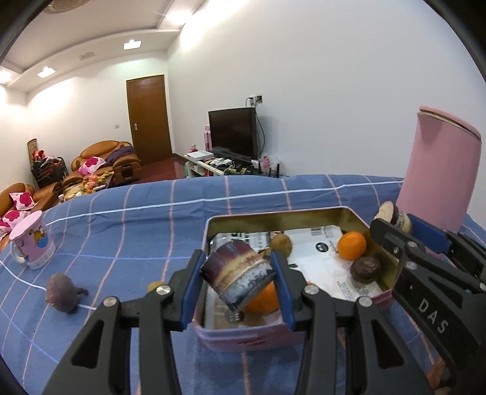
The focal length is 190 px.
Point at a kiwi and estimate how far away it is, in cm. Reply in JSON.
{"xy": [281, 242], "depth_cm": 21.5}
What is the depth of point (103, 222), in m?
0.269
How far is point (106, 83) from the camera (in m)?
2.537
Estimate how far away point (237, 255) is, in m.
0.094
